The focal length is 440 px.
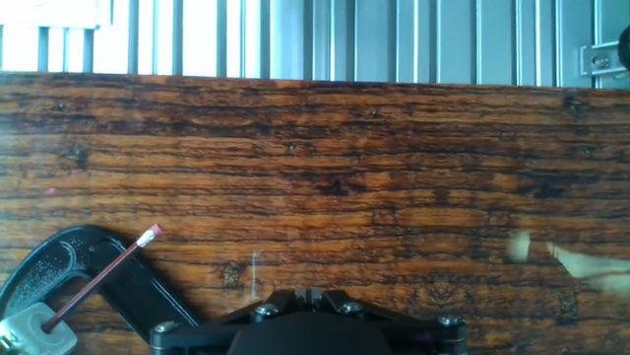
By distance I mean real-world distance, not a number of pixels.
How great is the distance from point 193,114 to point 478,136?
27.0 cm

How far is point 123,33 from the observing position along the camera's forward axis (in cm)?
40.9

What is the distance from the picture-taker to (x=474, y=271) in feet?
1.388

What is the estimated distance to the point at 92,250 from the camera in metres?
0.387

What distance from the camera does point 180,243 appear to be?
15.97 inches

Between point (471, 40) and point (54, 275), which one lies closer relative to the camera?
point (54, 275)

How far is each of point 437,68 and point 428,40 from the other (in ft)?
0.091

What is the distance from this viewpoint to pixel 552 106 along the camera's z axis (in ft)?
1.421

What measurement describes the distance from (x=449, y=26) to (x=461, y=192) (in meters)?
0.160

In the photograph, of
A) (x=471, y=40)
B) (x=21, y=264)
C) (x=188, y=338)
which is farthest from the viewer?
(x=471, y=40)

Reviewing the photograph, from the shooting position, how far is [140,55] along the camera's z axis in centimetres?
40.9

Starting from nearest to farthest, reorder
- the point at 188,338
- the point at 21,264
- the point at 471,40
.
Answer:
the point at 188,338
the point at 21,264
the point at 471,40

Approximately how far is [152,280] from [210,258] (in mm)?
52

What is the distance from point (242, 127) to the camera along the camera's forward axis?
0.412 meters

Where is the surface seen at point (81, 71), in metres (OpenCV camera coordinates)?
(-0.215, -0.092, 0.406)

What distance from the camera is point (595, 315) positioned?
431 millimetres

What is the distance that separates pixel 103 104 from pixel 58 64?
0.177 feet

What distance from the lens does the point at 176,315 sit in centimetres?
39.1

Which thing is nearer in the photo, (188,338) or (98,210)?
(188,338)

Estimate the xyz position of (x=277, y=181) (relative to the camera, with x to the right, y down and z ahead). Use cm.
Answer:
(-3.8, 0.8, 41.3)

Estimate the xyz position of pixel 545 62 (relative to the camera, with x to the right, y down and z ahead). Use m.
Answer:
(0.222, -0.108, 0.435)

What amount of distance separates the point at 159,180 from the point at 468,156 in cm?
28.9

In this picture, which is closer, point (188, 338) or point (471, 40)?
point (188, 338)
